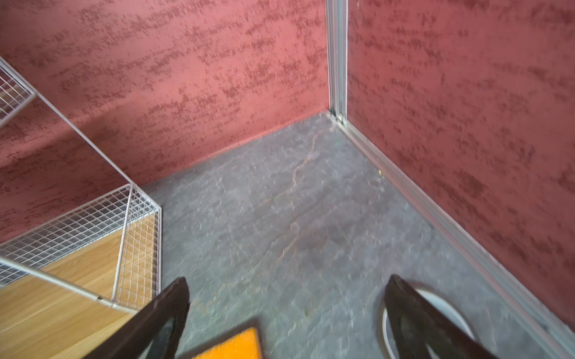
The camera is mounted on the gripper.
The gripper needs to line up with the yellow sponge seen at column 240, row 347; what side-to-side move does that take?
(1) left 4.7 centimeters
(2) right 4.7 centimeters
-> (1) left 4.7 centimeters
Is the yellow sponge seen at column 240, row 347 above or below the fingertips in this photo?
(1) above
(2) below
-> (2) below
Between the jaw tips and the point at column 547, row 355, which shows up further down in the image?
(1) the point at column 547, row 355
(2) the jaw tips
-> (1) the point at column 547, row 355
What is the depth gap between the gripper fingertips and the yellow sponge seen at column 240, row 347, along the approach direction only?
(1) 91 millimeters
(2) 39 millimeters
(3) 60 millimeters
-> (3) 60 millimeters
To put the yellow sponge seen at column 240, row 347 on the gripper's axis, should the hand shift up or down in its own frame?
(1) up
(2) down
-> (2) down
